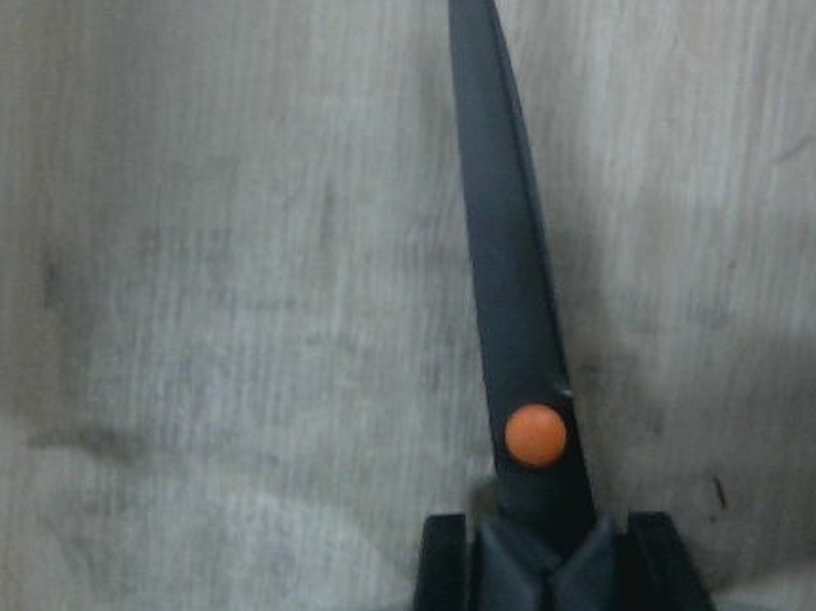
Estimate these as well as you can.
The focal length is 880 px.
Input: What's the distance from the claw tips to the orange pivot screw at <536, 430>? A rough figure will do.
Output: about 3 centimeters
